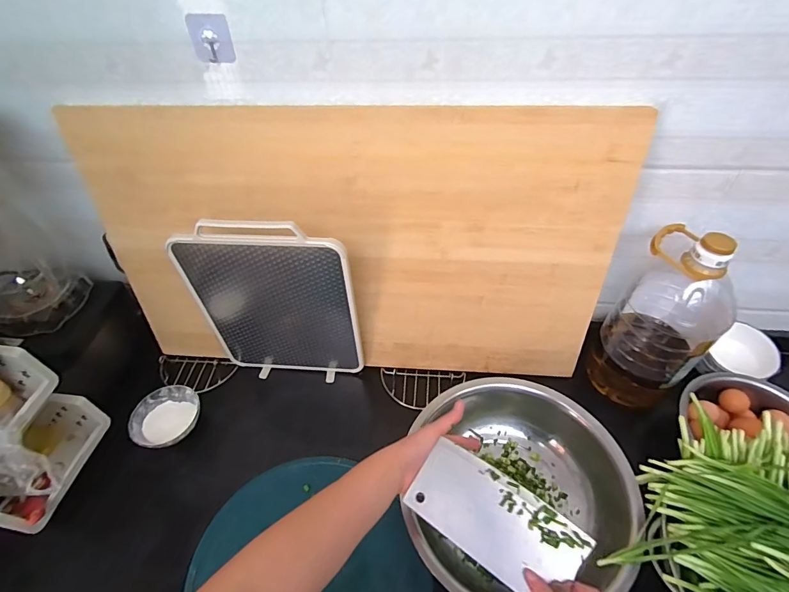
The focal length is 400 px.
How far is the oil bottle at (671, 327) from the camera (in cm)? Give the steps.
Opposite edges: (720, 233), (620, 404)
Physical size ≈ 33.9 cm
Apparent size = √((720 − 620)² + (404 − 233)²) = 198 px
Depth = focal length × physical size ÷ apparent size = 400 × 33.9 ÷ 198 = 68.5 cm
